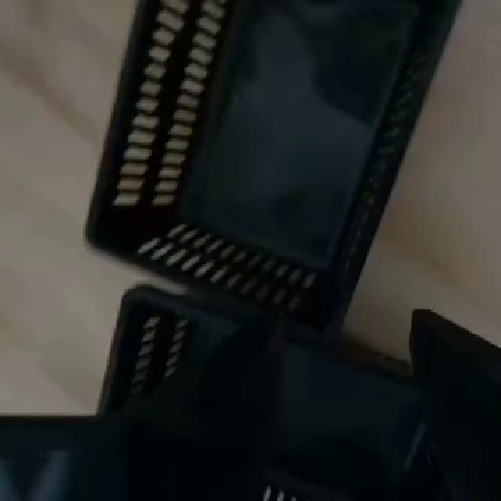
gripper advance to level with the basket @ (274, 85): 5.4 in.
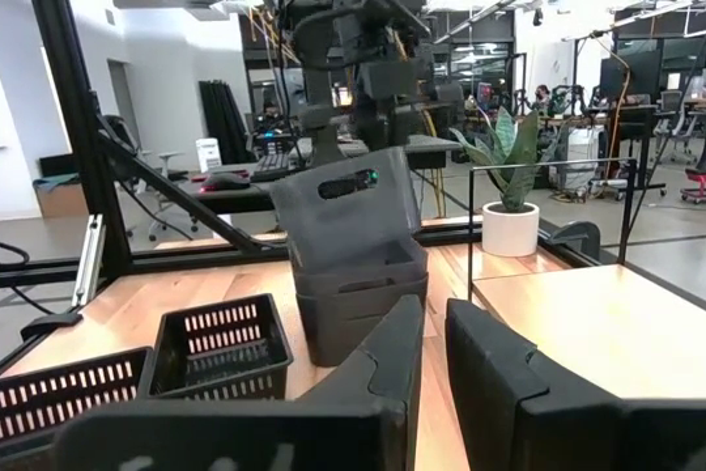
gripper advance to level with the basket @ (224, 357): 10.8 in.
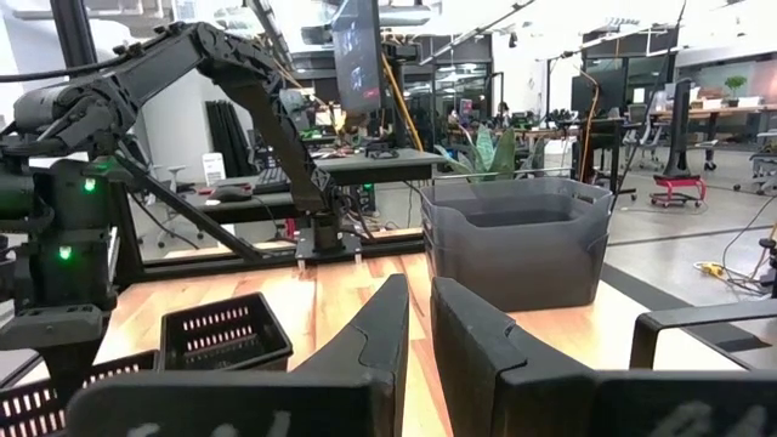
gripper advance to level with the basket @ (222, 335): 11.8 in.
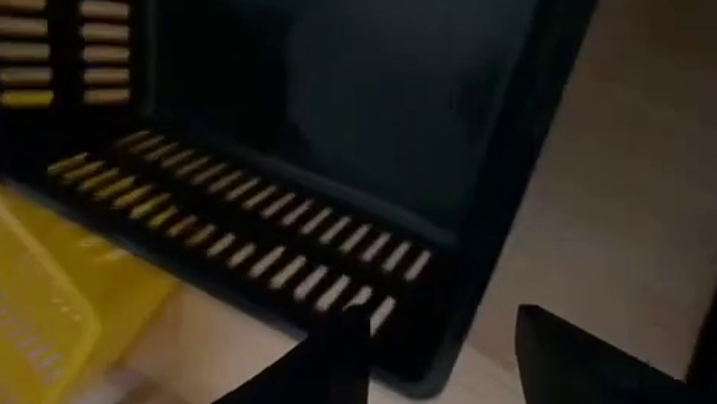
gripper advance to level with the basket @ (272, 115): 2.8 in.
